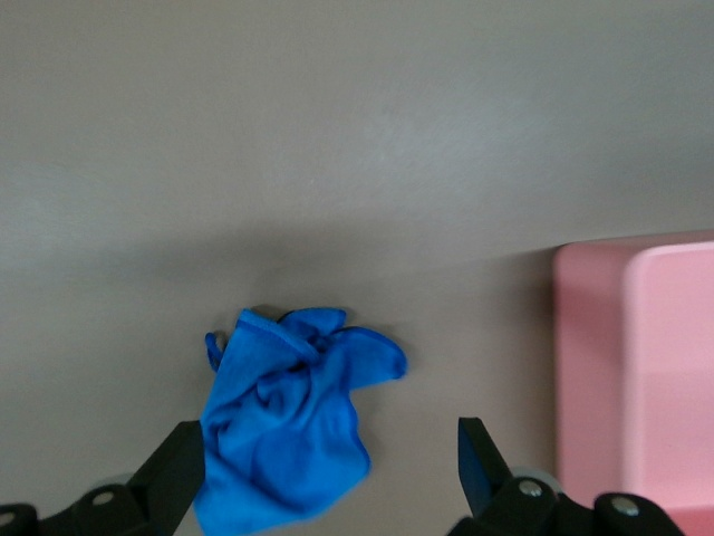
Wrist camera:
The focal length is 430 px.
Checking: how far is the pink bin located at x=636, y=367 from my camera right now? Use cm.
Roughly 22.0 cm
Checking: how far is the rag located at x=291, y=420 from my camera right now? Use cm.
Roughly 25.6 cm
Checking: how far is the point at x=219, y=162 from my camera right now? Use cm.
Roughly 28.1 cm
